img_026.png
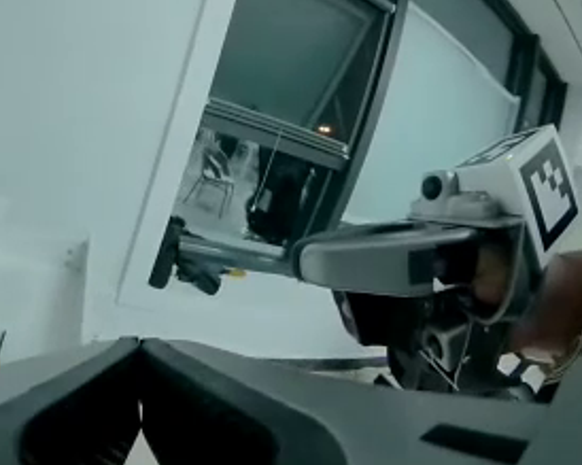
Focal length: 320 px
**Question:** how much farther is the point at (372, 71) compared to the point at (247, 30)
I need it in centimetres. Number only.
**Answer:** 33

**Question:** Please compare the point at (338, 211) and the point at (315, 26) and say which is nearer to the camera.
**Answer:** point at (315, 26)

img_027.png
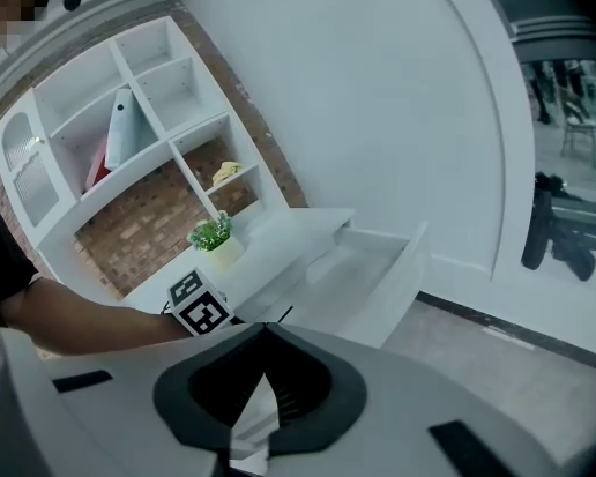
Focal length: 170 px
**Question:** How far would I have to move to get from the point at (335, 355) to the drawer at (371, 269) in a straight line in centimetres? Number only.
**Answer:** 43

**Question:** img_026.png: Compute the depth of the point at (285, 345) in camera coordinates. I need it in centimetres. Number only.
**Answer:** 162

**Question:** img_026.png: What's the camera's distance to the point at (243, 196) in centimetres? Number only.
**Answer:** 162

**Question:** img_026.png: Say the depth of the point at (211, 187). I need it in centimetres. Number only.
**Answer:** 149

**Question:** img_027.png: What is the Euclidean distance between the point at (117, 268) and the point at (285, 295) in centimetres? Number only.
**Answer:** 91

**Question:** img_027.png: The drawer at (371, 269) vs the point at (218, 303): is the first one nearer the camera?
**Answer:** no

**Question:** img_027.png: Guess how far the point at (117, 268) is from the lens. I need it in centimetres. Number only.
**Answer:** 62

